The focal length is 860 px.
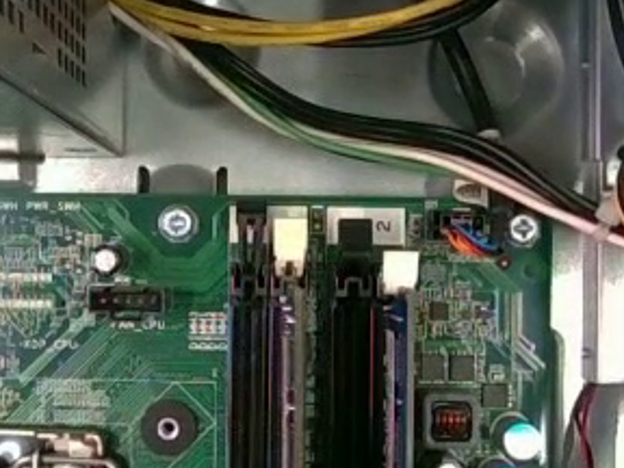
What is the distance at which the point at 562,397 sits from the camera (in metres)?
0.19

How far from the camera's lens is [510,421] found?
0.18 m

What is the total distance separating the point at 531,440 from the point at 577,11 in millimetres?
92

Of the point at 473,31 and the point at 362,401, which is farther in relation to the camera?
the point at 473,31

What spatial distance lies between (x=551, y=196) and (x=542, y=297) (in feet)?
0.07

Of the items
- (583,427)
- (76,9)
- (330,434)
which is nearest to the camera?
(76,9)

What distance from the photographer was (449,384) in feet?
0.59

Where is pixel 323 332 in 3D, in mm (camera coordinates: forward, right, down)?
(168, 2, 19)

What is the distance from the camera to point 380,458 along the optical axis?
16.6 centimetres

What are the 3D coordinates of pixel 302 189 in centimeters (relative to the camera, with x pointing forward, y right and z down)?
(18.7, -0.2, -1.0)

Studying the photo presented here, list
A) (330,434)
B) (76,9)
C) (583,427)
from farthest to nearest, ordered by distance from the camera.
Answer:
(583,427) > (330,434) > (76,9)

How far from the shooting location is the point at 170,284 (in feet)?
0.59

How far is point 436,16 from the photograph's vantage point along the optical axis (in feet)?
0.51

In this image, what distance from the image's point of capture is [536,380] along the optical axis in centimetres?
18.3

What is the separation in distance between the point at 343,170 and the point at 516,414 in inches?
2.45

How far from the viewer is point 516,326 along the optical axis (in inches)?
7.23

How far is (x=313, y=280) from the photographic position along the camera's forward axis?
0.553ft

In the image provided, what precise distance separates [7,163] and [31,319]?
1.36 inches

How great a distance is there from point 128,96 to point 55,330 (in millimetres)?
54

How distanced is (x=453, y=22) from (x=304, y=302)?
58mm

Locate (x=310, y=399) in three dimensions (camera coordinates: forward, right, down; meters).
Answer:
(0.166, 0.000, 0.032)

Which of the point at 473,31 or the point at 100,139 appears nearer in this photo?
the point at 100,139
